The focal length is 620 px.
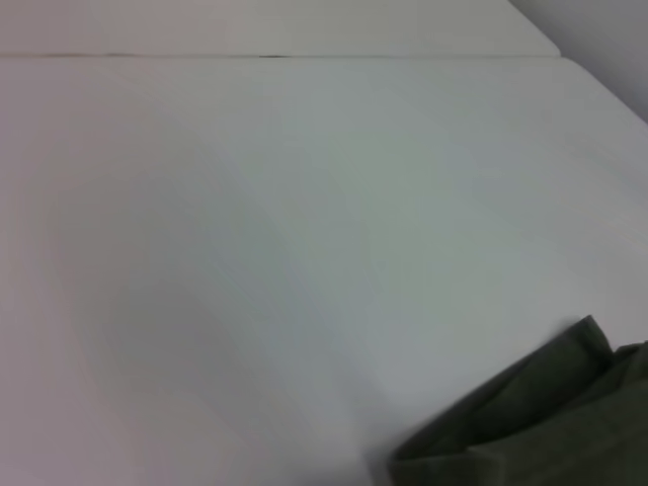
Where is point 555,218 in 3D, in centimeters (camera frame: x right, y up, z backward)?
(17.1, 2.1, -44.6)

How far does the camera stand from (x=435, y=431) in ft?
0.86

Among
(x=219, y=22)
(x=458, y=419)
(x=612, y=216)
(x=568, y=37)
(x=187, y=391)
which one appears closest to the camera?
(x=187, y=391)

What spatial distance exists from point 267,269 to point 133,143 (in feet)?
0.30

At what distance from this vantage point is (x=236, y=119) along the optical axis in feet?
1.15

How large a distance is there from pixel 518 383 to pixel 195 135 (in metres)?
0.21

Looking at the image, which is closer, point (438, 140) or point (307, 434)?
point (307, 434)

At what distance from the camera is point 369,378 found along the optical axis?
0.27 meters

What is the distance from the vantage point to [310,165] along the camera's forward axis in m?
0.35

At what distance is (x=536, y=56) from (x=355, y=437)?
0.57 m

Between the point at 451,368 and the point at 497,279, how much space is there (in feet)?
0.29

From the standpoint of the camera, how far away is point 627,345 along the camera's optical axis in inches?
14.69

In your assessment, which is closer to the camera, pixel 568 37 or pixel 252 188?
pixel 252 188

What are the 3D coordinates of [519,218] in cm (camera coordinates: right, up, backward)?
(13.8, 2.0, -42.2)

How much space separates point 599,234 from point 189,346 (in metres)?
0.34

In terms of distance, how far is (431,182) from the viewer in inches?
15.77

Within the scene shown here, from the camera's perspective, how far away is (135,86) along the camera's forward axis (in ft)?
1.08

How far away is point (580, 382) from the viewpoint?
32.7 centimetres

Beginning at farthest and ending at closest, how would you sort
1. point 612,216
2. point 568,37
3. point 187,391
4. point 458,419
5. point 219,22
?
point 568,37, point 612,216, point 219,22, point 458,419, point 187,391

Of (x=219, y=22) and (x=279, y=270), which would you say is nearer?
(x=279, y=270)

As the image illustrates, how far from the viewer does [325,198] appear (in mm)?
338

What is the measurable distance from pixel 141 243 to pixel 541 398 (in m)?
0.20

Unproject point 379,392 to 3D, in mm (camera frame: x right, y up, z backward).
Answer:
(26, -62, -263)
